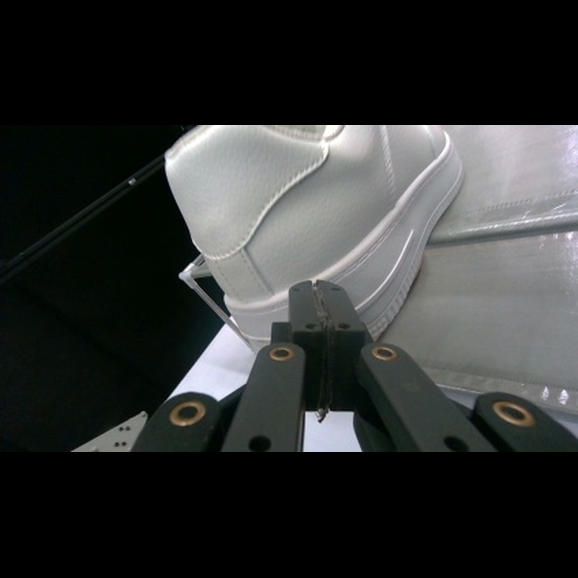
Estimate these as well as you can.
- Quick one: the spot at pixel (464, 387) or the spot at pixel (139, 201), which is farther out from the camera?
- the spot at pixel (139, 201)
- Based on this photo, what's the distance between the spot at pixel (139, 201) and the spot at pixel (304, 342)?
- about 131 centimeters
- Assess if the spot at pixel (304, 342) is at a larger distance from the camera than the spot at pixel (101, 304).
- no
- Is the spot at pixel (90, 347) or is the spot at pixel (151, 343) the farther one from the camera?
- the spot at pixel (151, 343)
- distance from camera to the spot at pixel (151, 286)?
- about 126 centimeters
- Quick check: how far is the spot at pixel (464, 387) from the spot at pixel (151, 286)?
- about 123 centimeters
